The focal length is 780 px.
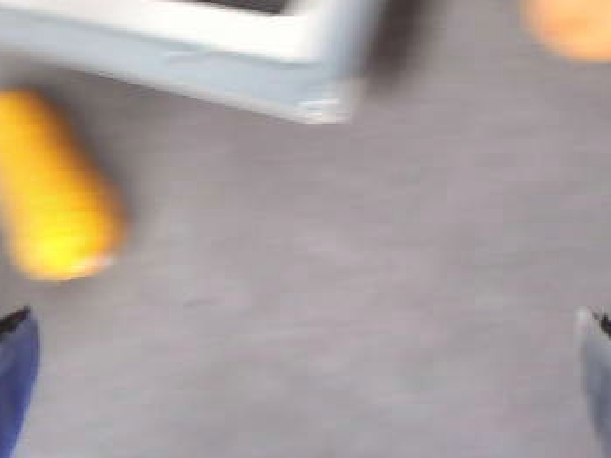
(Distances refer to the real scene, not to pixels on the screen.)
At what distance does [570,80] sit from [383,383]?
0.510ft

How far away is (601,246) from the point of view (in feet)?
1.04

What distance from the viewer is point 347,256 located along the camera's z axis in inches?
14.54

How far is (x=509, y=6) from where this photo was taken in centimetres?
33.8

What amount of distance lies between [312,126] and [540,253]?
0.12 meters

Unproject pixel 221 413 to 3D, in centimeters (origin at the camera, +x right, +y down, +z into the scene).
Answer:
(-4.1, 9.1, 39.6)

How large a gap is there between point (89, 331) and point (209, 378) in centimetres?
8.1

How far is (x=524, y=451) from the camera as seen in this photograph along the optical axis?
12.91 inches

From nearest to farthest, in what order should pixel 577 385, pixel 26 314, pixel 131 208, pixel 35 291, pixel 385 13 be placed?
pixel 577 385 → pixel 26 314 → pixel 385 13 → pixel 131 208 → pixel 35 291

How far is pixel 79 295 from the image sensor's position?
0.44 m

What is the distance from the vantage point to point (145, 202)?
42.6 cm

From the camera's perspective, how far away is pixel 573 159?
323mm

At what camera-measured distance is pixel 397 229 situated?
1.175 ft

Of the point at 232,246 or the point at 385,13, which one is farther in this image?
the point at 232,246

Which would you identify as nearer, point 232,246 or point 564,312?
point 564,312

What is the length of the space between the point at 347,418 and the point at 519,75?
172mm

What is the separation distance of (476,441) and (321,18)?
0.19 meters

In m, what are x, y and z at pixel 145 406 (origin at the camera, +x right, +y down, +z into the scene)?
(-0.083, 0.092, 0.418)

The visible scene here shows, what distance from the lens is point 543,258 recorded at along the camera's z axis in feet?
1.07

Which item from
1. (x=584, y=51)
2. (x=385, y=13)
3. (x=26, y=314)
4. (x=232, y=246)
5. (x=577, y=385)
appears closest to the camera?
(x=577, y=385)

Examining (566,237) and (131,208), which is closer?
(566,237)

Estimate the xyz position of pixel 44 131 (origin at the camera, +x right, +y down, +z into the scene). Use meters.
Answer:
(-0.145, -0.055, 0.438)

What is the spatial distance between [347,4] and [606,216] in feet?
0.46
